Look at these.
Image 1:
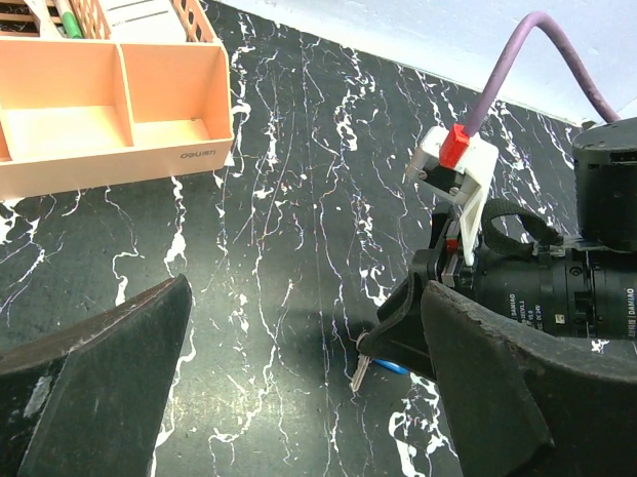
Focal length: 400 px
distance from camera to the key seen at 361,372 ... 340 millimetres
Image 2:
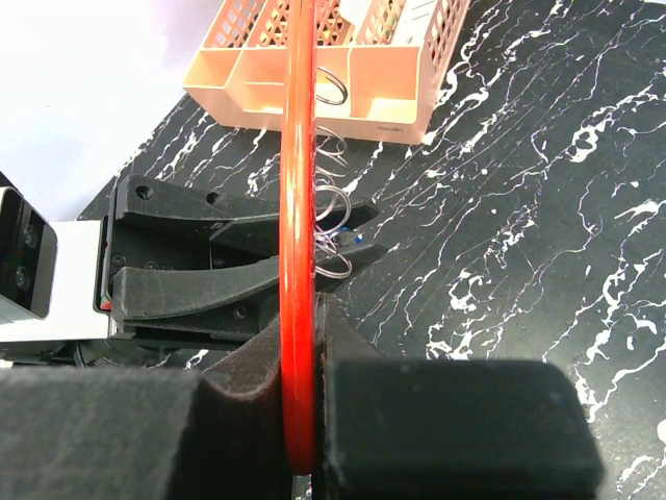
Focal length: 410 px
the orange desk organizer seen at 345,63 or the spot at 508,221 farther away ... the orange desk organizer seen at 345,63
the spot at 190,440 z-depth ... 34 millimetres
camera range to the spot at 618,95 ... 415 millimetres
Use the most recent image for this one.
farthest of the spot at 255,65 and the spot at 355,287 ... the spot at 255,65
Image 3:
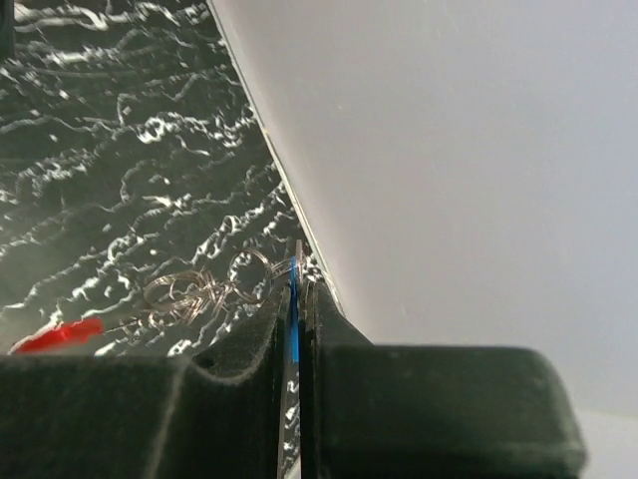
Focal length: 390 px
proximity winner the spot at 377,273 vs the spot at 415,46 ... the spot at 415,46
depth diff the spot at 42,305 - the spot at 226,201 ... -184 millimetres
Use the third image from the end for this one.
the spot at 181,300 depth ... 138 millimetres
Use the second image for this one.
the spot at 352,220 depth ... 216 millimetres
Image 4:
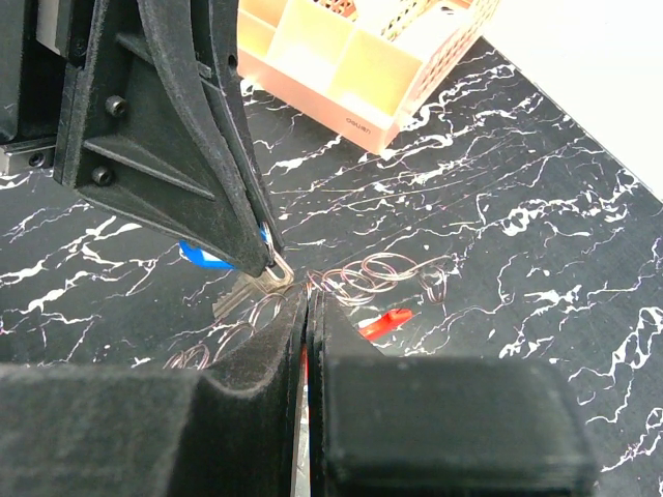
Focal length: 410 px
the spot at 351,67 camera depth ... 455 millimetres
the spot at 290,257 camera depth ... 392 millimetres
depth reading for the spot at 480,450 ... 32 millimetres
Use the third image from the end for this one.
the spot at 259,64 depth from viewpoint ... 534 millimetres
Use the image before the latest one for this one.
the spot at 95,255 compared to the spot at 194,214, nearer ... the spot at 95,255
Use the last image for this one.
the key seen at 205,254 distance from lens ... 180 millimetres
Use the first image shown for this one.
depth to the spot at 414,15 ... 579 millimetres
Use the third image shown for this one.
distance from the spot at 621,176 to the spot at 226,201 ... 493 millimetres
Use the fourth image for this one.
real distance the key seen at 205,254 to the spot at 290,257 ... 212 millimetres
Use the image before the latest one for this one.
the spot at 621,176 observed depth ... 445 millimetres
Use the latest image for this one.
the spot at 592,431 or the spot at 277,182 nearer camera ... the spot at 592,431
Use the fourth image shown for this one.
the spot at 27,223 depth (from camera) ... 381 millimetres
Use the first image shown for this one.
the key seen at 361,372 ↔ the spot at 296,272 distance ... 102 millimetres
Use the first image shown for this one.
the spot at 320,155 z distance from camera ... 446 millimetres
